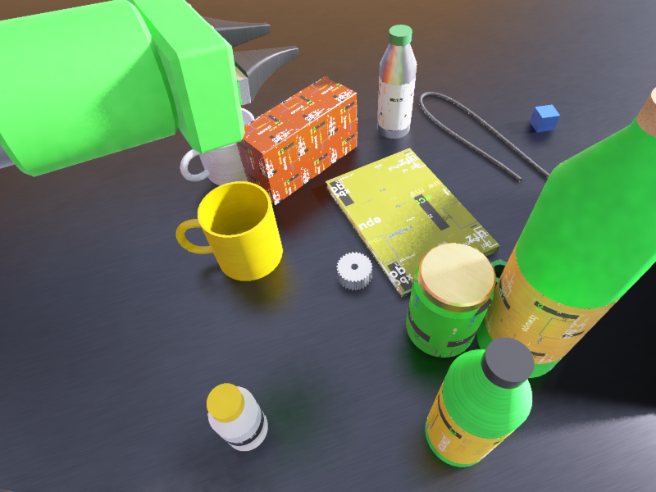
(1) Now determine: the bottle seen at (236,416) or the box seen at (299,138), which is farther from the camera?
Solution: the box
(2) Measure the block seen at (544,118) to the bottle seen at (236,416), straight line.
Solution: about 23.7 in
(3) Which is closer to where the photo was taken from, the spot at (447,231) or the block seen at (544,118)?
Solution: the spot at (447,231)
(4) In this picture, how far from the camera is the spot at (342,4)?
Solution: about 38.0 in
(5) Which sits further from the lens, the gear seen at (354,271) or the spot at (321,146)?
Solution: the spot at (321,146)
(6) What's the depth to the spot at (188,75)?
Solution: about 8.1 in
(7) How far is the box seen at (299,138) located from the gear seen at (354,271)?
Solution: about 7.6 in
(8) Find the depth of the spot at (562,421).
Solution: about 17.2 in
